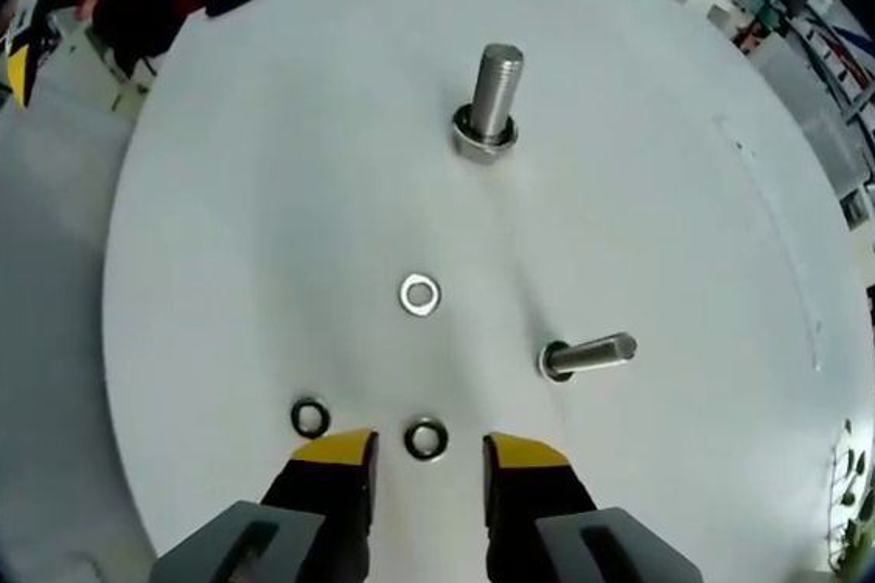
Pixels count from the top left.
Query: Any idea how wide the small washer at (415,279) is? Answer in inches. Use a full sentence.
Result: To grasp the small washer at (415,279), the gripper must open about 0.8 inches.
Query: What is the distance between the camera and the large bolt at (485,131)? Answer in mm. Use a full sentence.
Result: The camera is separated from the large bolt at (485,131) by 153 millimetres.
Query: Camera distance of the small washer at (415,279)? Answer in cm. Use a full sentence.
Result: Seen from the camera, the small washer at (415,279) lies at a depth of 15.1 centimetres.
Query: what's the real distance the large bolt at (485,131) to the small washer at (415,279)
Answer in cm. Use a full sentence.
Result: In the real scene, the large bolt at (485,131) and the small washer at (415,279) are separated by 8.5 centimetres, point to point.
